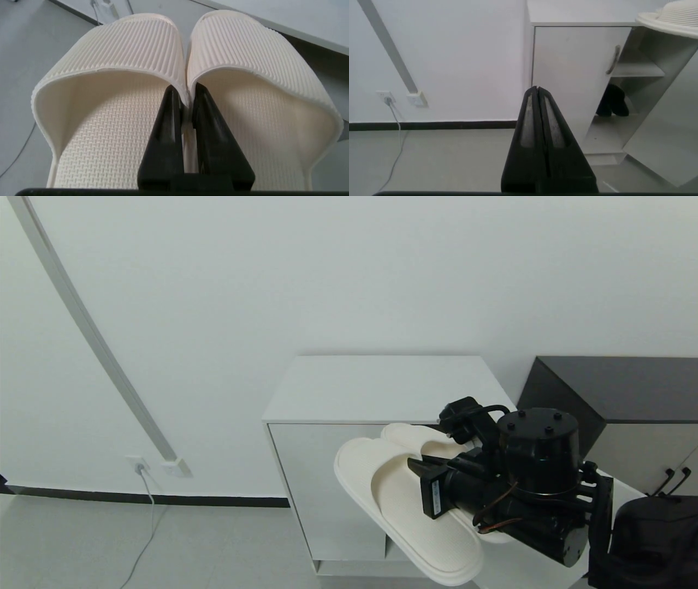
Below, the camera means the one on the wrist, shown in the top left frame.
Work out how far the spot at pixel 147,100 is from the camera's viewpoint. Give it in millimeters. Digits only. 245
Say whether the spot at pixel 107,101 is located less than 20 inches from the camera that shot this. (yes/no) yes
